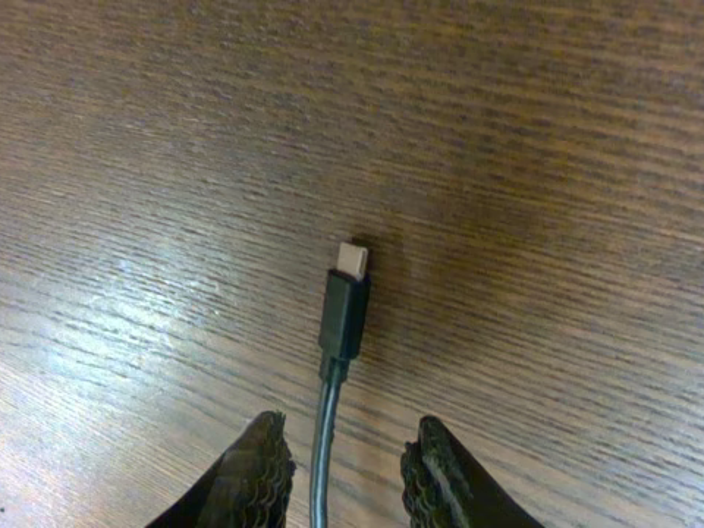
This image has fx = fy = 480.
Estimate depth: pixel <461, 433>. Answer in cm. about 11.3 cm
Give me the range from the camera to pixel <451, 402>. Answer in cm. about 11.2 cm
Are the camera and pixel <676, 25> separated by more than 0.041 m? yes
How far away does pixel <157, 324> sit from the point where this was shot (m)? about 0.144 m
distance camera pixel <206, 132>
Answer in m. about 0.120 m
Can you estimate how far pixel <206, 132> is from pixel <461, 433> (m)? about 0.097 m
